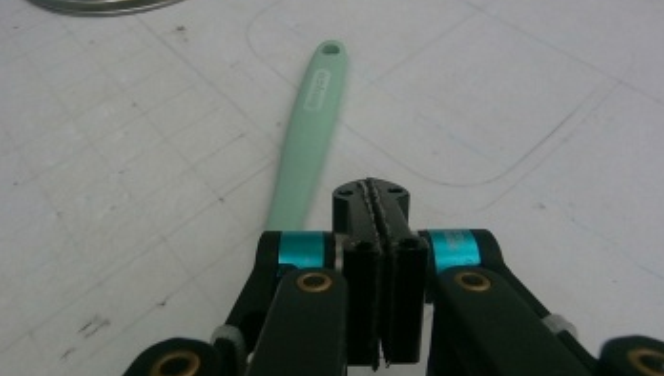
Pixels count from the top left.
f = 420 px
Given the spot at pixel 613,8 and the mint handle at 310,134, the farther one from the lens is the spot at pixel 613,8.
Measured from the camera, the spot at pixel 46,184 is 154 mm away.
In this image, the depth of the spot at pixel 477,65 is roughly 184 mm.
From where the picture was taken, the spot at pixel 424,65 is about 185 mm away.
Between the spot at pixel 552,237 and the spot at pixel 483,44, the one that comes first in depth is the spot at pixel 552,237.
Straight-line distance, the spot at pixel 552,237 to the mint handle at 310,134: 92 mm.
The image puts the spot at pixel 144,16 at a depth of 214 mm.
